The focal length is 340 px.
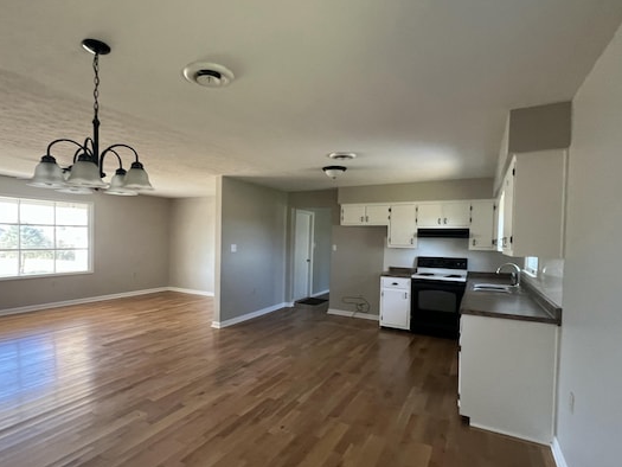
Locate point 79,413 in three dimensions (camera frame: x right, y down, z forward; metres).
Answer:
(-1.86, 1.44, 2.61)

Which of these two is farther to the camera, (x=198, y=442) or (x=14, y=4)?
(x=198, y=442)

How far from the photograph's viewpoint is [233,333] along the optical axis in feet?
16.5

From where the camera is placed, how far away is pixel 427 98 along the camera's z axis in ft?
7.83

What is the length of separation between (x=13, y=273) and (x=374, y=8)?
7.34m

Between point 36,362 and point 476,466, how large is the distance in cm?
436

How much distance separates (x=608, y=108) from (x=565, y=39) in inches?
15.4

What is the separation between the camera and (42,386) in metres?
3.04

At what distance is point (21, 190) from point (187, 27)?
250 inches

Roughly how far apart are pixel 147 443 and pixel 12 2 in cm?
255

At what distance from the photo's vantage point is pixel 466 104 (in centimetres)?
250

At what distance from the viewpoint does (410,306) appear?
210 inches

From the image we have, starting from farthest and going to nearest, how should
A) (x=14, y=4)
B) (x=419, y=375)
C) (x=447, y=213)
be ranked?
1. (x=447, y=213)
2. (x=419, y=375)
3. (x=14, y=4)

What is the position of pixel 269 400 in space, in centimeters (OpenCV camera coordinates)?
(-37, 148, 298)

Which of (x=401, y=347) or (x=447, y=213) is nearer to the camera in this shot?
(x=401, y=347)

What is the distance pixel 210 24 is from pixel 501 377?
2.97m

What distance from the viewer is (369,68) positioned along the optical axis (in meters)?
1.96

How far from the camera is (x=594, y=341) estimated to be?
180 centimetres

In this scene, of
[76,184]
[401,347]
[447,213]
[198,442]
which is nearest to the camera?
[76,184]

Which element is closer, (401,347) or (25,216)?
(401,347)

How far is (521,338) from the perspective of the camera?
2598 millimetres

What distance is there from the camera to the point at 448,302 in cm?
510

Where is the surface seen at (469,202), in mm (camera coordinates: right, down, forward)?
(2367, -461, 5340)
